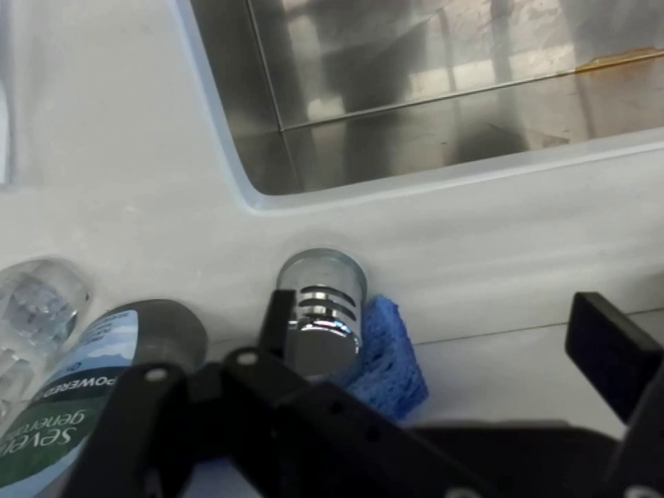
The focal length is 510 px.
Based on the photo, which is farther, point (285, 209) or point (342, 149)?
point (342, 149)

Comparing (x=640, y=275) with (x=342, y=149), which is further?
(x=342, y=149)

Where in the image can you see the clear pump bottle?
(6, 332)

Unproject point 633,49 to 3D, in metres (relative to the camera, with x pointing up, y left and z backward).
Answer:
(0.146, -0.220, -0.370)

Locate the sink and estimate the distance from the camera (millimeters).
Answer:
(373, 152), 307 millimeters

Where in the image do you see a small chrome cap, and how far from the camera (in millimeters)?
[324, 311], 210 millimeters

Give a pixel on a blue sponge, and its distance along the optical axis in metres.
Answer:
(389, 366), 0.215 metres

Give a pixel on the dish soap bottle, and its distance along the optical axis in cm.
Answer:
(75, 394), 20.3 cm

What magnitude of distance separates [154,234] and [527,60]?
0.294m

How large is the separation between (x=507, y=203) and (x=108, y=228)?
19.1 centimetres

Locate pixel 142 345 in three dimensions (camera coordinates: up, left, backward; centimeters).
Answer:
(-4.3, 8.5, -22.9)

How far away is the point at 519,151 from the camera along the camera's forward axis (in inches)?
9.97

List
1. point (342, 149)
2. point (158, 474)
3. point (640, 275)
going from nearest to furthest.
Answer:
point (158, 474) → point (640, 275) → point (342, 149)

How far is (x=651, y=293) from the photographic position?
25.7 centimetres

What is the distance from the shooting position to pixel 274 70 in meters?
0.377

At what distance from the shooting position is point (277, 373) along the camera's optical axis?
10.9cm

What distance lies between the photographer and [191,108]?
0.219 m

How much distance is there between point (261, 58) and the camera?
1.222 feet

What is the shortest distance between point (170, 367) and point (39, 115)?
166 millimetres

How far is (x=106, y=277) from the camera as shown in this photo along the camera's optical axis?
0.850 ft

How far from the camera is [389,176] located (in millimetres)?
263

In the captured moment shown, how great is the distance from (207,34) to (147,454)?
0.186m
